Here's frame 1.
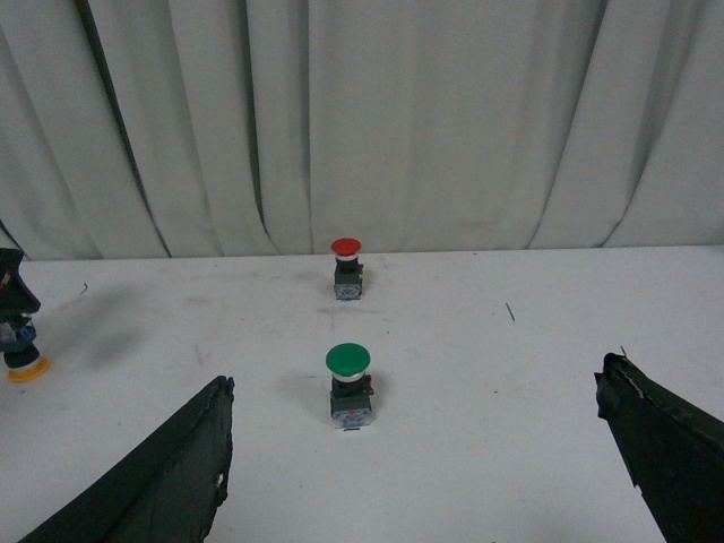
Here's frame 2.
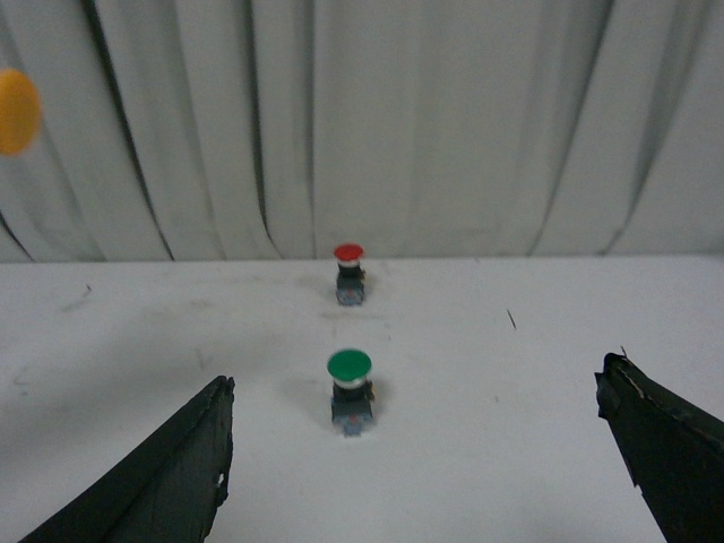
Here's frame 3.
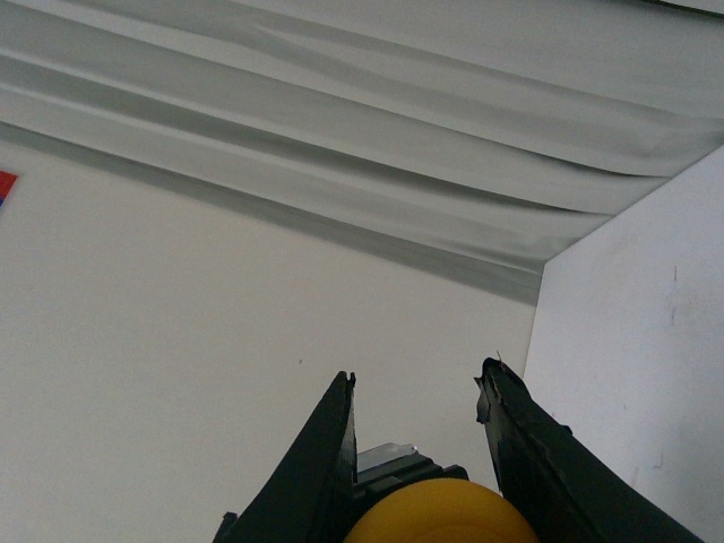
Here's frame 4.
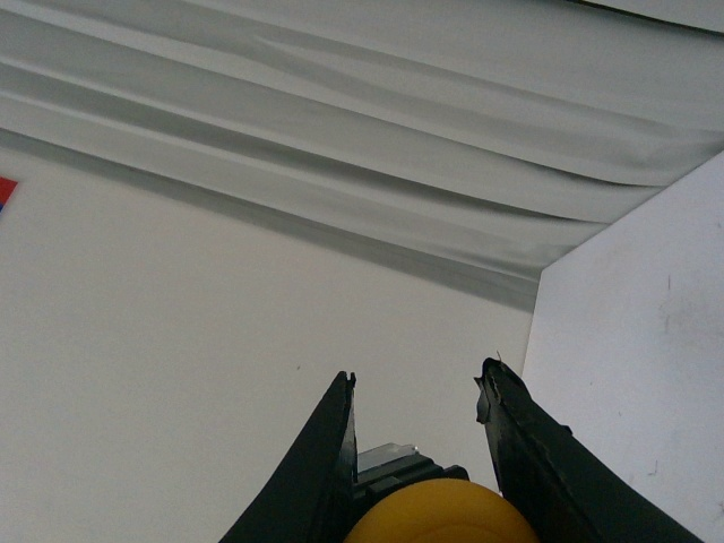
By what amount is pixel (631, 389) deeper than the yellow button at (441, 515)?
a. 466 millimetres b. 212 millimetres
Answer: a
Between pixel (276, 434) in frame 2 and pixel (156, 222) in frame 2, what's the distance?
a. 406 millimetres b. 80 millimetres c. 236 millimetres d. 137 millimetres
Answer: a
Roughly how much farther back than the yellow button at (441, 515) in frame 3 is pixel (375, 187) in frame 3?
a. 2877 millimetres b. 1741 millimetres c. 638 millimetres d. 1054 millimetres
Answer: c
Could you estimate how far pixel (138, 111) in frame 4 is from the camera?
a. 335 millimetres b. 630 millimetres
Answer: b
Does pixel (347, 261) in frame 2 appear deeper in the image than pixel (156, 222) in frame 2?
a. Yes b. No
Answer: b
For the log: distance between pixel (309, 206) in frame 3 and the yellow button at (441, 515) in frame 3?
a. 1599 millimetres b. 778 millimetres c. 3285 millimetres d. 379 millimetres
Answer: b
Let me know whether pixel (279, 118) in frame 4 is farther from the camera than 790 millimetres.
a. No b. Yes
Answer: a
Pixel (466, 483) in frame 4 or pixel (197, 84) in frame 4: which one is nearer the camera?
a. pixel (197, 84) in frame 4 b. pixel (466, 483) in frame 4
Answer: b
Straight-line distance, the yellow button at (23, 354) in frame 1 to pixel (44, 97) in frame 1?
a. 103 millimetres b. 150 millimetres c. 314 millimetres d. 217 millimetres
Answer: c
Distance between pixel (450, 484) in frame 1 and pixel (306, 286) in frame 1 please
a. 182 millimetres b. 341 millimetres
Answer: b
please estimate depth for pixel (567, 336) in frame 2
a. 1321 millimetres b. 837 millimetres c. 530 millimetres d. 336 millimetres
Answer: c
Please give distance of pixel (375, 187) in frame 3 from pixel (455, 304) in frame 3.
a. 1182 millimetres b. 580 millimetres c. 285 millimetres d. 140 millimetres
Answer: c
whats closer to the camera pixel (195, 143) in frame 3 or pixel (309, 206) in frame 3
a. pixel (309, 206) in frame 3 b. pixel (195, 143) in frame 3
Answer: b
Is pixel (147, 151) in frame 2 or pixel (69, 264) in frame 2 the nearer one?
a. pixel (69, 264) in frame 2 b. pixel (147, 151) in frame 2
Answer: b
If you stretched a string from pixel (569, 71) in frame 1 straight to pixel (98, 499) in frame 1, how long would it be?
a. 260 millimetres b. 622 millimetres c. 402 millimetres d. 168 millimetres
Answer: b
